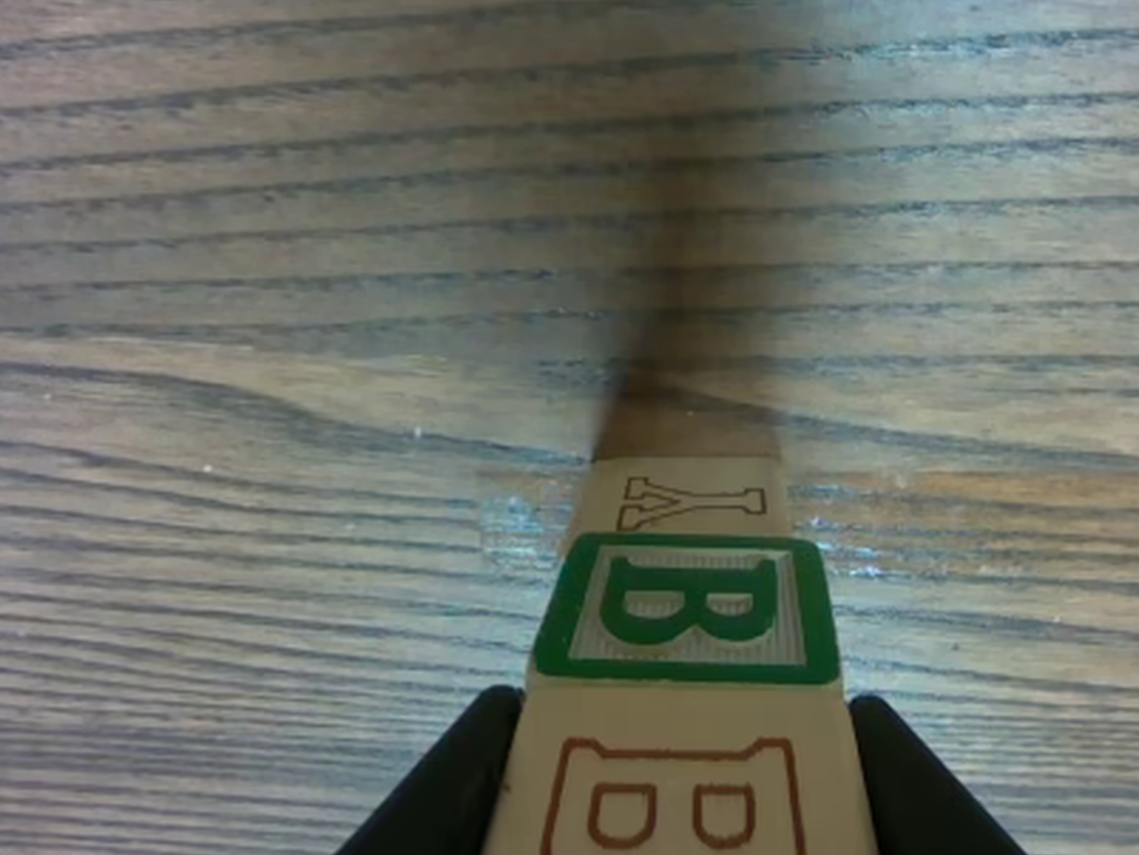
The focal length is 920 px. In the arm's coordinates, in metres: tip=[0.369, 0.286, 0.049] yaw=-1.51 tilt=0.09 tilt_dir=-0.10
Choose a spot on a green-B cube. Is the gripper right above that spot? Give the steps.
Green-B cube: at (683, 614)
Going straight down, the gripper lands at: (706, 511)
Gap right in the picture ~ -0.002 m
Gap up in the picture ~ 0.012 m (measured parallel to the ground, though from here the point appears below the landing spot)
Picture right, in the arm's axes = (cos(yaw), sin(yaw)) = (cos(-1.51), sin(-1.51)) = (0.061, -0.998)
Picture up, in the arm's axes = (-sin(yaw), cos(yaw)) = (0.998, 0.061)
Move = gap right * picture right + gap up * picture up = -0.002 * (0.061, -0.998) + 0.012 * (0.998, 0.061) = (0.012, 0.003) m
Target = tip + move = (0.369, 0.286) + (0.012, 0.003) = (0.381, 0.289) m
Length of the move = sqrt(0.012**2 + 0.003**2) = 0.012 m
Lined up (within 0.02 m)? 0.012 < 0.02, so yes
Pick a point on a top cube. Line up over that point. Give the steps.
Top cube: at (660, 833)
Going straight down, the gripper lands at: (706, 511)
Gap right in the picture ~ -0.003 m
Gap up in the picture ~ 0.011 m (measured parallel to the ground, though from here the point appears below the landing spot)
Picture right, in the arm's axes = (cos(yaw), sin(yaw)) = (cos(-1.51), sin(-1.51)) = (0.061, -0.998)
Picture up, in the arm's axes = (-sin(yaw), cos(yaw)) = (0.998, 0.061)
Move = gap right * picture right + gap up * picture up = -0.003 * (0.061, -0.998) + 0.011 * (0.998, 0.061) = (0.011, 0.004) m
Target = tip + move = (0.369, 0.286) + (0.011, 0.004) = (0.380, 0.290) m
Length of the move = sqrt(0.011**2 + 0.004**2) = 0.012 m
Lined up to begin with (within 0.02 m)? 0.012 < 0.02, so yes
